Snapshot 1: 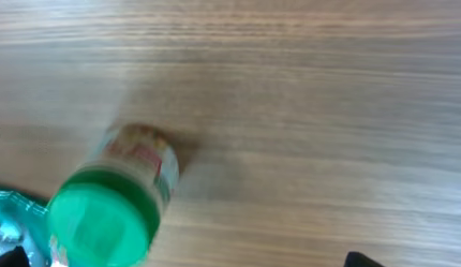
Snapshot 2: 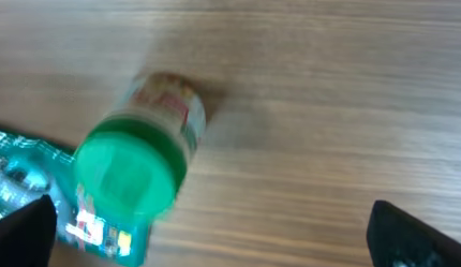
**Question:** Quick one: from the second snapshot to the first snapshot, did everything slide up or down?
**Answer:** Down.

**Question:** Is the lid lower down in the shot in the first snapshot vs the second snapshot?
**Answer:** Yes.

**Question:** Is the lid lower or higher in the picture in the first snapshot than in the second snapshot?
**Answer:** Lower.

